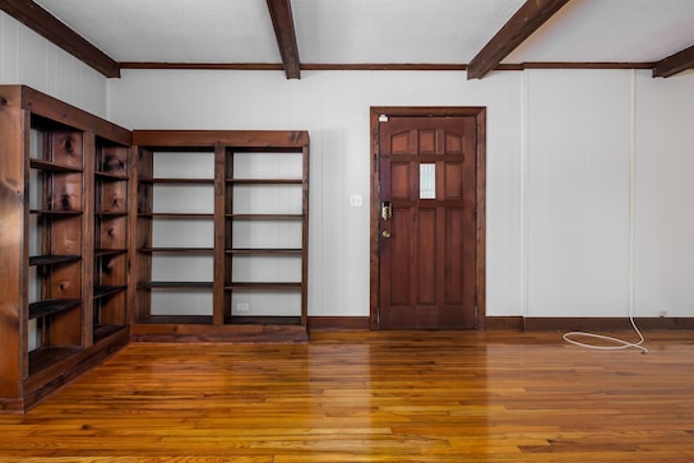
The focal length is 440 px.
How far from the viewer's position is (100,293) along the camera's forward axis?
348cm

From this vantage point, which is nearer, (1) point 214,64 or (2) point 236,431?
(2) point 236,431

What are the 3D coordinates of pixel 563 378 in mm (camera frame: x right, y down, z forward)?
(1486, 1010, 3119)

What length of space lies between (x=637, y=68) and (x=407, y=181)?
252 cm

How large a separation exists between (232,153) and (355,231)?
1429mm

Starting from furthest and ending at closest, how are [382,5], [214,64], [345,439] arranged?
[214,64] → [382,5] → [345,439]

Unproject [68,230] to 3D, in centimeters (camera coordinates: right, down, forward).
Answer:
(-211, -1, 328)

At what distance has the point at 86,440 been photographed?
2.13 m

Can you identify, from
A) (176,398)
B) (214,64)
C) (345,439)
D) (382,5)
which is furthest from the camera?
(214,64)

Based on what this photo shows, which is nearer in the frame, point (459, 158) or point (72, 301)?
point (72, 301)

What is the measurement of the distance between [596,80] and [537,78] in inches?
22.9

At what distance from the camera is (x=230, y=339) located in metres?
3.92

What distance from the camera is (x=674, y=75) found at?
14.8ft

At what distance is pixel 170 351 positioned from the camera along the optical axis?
3.69m

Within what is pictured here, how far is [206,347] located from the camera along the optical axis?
381 centimetres

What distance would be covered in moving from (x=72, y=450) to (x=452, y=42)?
12.8ft

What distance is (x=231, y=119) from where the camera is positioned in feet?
14.3

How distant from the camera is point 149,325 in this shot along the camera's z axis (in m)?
3.89

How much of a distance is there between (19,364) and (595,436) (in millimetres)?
3116

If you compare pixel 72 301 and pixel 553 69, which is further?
pixel 553 69

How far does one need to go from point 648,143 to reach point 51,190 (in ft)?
17.7

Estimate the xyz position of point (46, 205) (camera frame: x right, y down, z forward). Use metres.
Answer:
(-2.29, -0.19, 3.30)

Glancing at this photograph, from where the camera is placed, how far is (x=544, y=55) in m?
4.23
